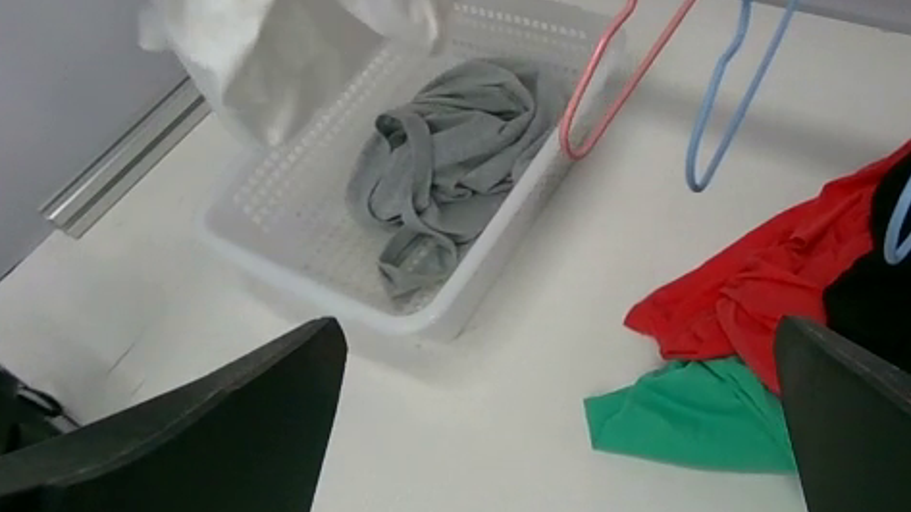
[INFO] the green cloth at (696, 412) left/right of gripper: right
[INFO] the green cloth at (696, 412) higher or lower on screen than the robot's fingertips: lower
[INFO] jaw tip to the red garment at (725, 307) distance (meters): 0.41
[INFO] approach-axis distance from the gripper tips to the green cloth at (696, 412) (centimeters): 17
